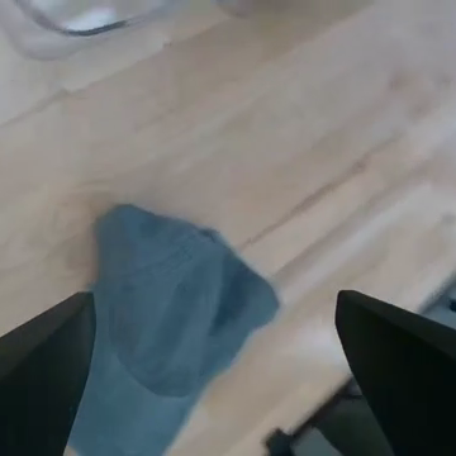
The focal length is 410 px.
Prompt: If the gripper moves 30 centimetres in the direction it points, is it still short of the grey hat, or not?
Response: No.

